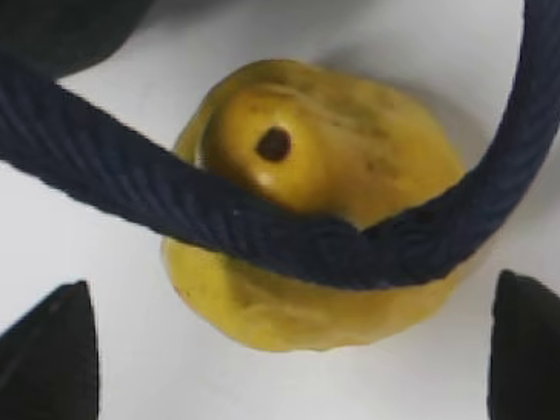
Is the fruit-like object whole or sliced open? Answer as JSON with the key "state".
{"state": "whole"}
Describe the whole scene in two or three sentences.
A lumpy yellow fruit-like object with a dark brown spot rests on a pale surface. A thick navy cord curves across in front of it. Dark gripper fingers show at the lower left and right edges, and another dark object is partly visible at the upper left.
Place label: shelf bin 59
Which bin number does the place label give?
The label gives bin number 59.
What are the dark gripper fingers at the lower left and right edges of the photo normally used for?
They are used for grasping and holding objects.
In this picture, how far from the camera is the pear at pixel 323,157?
Roughly 14.1 centimeters.
